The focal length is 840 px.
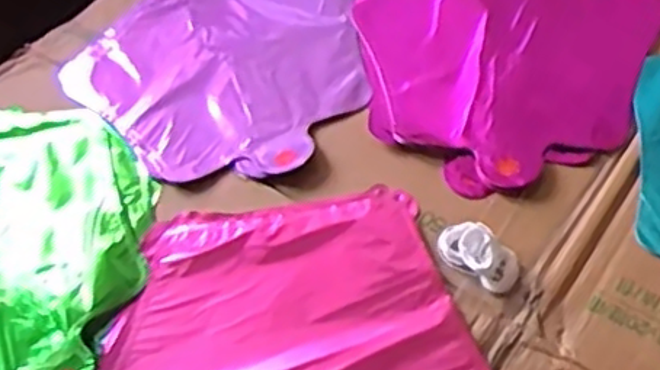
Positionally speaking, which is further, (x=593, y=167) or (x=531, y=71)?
(x=531, y=71)

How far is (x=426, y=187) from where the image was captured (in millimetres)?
580

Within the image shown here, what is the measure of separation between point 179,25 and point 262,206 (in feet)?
0.70

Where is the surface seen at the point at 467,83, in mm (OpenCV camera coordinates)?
(103, -76, 618)

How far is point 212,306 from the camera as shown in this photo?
1.827 feet

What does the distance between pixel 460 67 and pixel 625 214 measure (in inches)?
6.74

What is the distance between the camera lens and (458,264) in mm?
530

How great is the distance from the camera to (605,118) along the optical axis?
0.58 m

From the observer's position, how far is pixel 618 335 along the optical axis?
49.0 centimetres

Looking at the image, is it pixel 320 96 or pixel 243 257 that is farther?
pixel 320 96

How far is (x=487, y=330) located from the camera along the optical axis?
1.669ft

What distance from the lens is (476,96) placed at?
23.98 inches

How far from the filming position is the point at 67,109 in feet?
2.29

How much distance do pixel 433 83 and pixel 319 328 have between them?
20.7 cm

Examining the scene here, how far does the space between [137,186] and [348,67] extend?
0.18m

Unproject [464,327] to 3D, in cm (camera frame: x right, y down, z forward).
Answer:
(8.2, 8.6, 51.0)

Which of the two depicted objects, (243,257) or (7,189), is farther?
(7,189)

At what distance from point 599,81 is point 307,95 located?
8.68 inches

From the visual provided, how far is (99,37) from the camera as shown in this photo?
0.74m

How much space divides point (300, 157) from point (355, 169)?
4.0 cm

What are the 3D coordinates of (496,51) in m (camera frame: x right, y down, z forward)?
(0.129, -0.103, 0.634)
